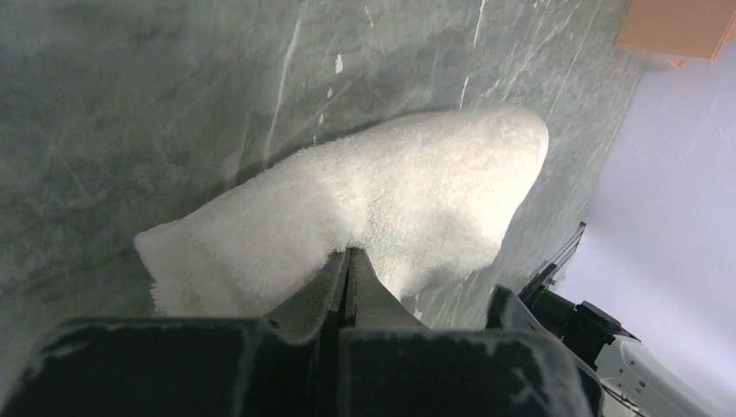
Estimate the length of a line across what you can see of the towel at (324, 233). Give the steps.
True size ≈ 16.6 cm
Edge pixels: (151, 291), (543, 161)
Size in pixels = √((543 − 151)² + (291 − 161)²) = 413 px
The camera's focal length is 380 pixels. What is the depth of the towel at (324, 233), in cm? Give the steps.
Depth = focal length × true size ÷ size in pixels = 380 × 16.6 ÷ 413 = 15.3 cm
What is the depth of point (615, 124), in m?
0.614
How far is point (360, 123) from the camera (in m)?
0.164
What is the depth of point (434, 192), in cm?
14.5
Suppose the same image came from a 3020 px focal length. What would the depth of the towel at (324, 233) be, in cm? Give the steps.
Depth = focal length × true size ÷ size in pixels = 3020 × 16.6 ÷ 413 = 121.4 cm
